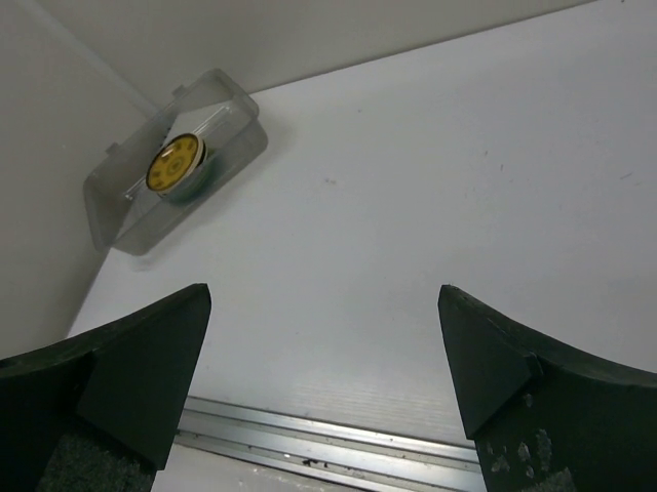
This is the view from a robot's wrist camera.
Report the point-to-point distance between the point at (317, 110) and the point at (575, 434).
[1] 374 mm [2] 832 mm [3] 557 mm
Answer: [2] 832 mm
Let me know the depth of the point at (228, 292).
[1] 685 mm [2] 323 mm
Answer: [1] 685 mm
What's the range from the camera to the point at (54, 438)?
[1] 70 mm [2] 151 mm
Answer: [1] 70 mm
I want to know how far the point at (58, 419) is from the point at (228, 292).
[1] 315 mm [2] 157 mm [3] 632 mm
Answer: [3] 632 mm
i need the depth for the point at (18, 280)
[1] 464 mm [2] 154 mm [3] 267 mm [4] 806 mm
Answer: [4] 806 mm
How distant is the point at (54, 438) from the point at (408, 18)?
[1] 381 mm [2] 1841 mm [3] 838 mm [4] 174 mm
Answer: [3] 838 mm
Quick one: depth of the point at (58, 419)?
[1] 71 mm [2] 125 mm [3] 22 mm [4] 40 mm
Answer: [1] 71 mm
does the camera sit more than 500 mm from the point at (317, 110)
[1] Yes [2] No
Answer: [1] Yes
